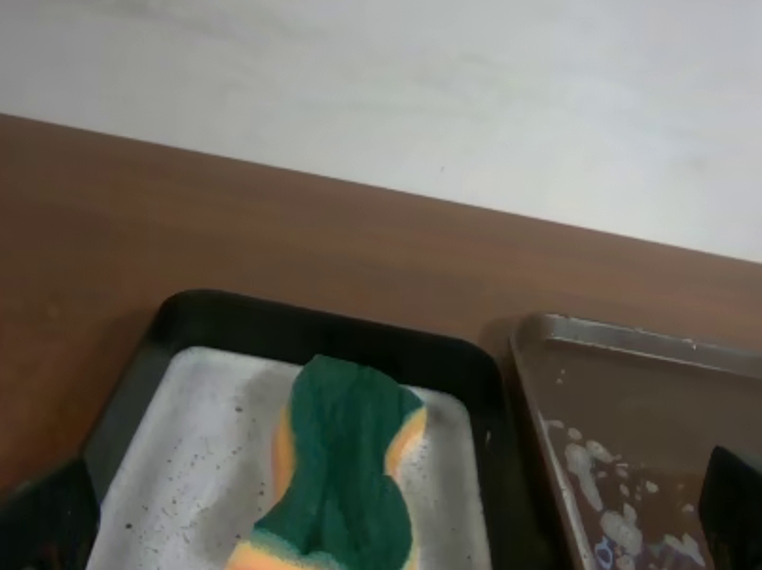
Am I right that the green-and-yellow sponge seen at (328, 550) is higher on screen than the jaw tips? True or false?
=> False
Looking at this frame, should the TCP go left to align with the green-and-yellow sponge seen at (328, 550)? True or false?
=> True
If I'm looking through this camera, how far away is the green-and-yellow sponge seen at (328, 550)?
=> Approximately 23.4cm
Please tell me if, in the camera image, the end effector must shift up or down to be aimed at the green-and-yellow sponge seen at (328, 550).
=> Down
